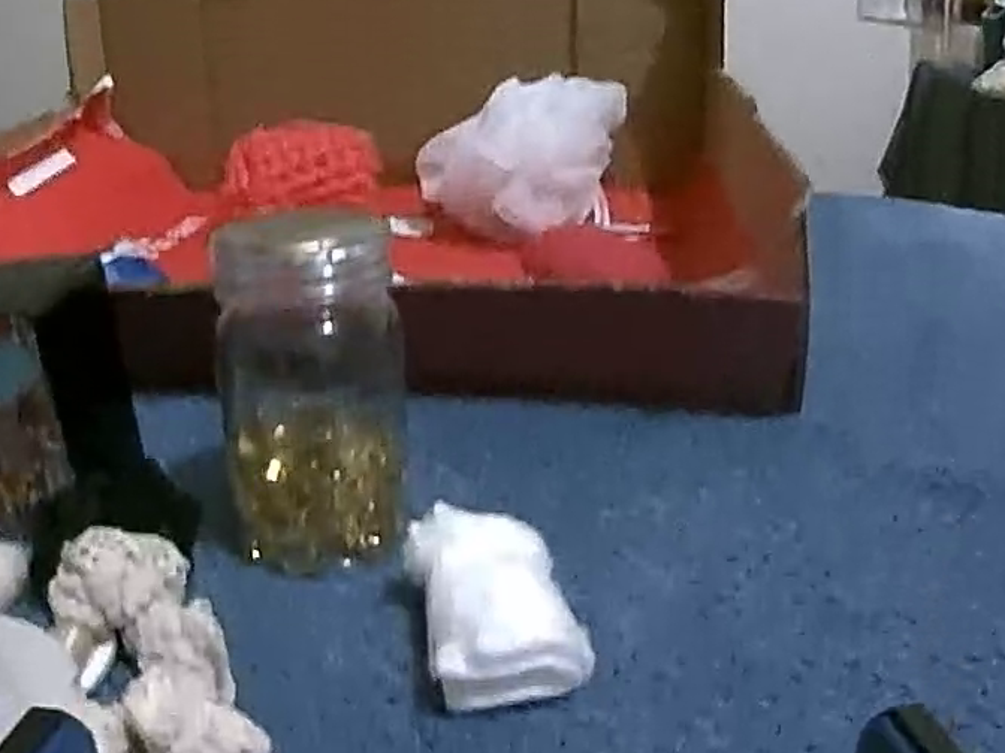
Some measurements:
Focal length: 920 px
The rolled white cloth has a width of 3 centimeters.
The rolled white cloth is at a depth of 17 centimeters.
